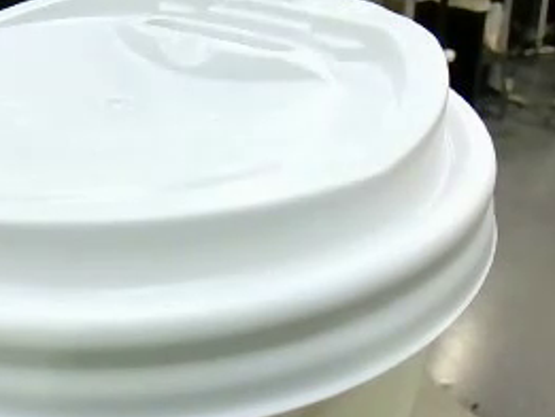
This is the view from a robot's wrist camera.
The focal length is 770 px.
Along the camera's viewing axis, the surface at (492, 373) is 237.9 cm out.
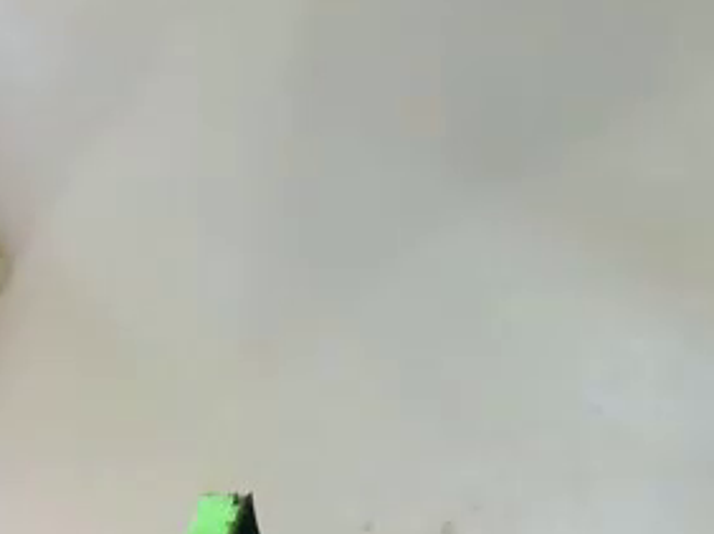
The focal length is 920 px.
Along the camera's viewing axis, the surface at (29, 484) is 34.2 cm out.
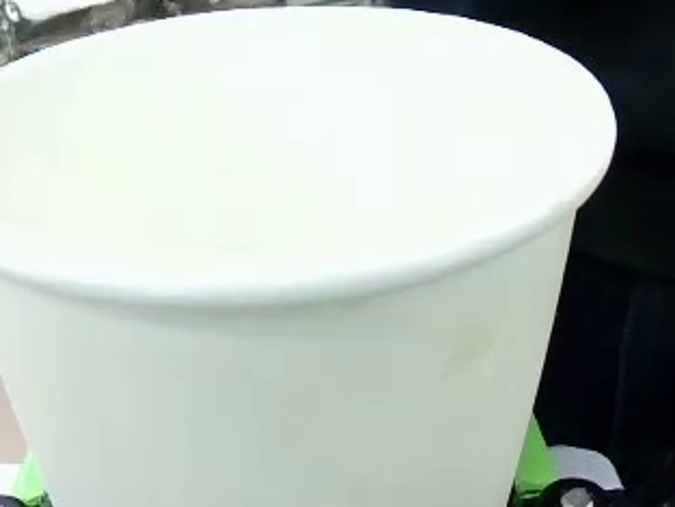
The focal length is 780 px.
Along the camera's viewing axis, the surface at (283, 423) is 6.9 cm out.
